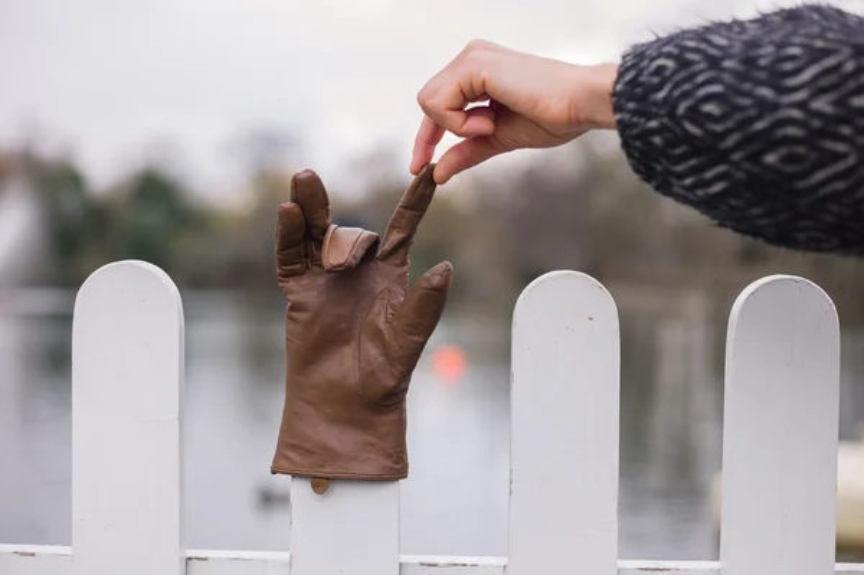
breadth of the brown leather glove: 0.105 m
the brown leather glove length: 0.220 m
